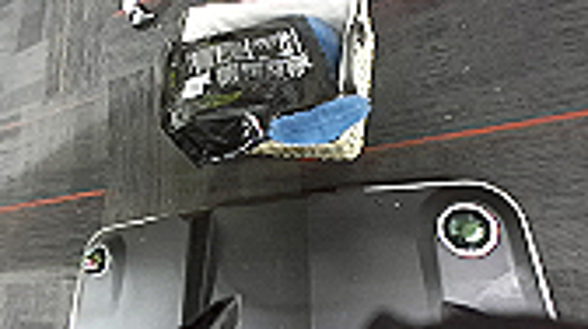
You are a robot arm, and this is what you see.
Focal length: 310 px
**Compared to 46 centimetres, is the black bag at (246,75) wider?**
no

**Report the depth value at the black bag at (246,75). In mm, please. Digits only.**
502

